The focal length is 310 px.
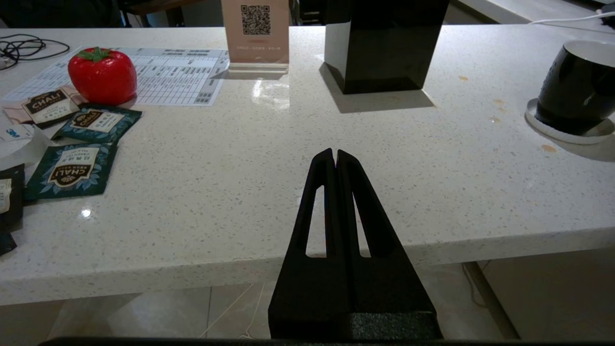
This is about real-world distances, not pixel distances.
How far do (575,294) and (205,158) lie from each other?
0.915 m

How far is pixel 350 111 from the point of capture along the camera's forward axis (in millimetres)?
450

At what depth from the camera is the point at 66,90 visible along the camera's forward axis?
444mm

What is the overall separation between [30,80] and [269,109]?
1.303ft

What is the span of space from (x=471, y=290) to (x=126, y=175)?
123.5cm

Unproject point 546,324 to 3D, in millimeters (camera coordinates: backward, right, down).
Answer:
(-854, 667, 419)

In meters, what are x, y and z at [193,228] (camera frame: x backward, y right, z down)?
(-0.287, -0.105, 0.050)

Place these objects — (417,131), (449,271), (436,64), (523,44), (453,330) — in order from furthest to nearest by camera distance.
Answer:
(449,271) > (453,330) > (523,44) > (436,64) > (417,131)

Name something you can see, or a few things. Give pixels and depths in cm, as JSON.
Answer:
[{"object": "white bench", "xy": [249, 158], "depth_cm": 36.3}, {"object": "printed sheet", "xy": [178, 77], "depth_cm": 51.3}, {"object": "pale round coaster", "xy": [582, 139], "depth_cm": 39.2}]

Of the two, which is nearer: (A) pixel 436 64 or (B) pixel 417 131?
(B) pixel 417 131

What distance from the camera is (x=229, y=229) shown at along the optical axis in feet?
0.936

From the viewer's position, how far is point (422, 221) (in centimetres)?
29.8

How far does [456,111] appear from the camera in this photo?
0.457 m

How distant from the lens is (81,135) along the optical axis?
376 millimetres

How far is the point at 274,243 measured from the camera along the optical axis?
275mm

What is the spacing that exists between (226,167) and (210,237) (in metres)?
0.096

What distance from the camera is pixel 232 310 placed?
3.619ft

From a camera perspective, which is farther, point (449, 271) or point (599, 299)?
point (449, 271)
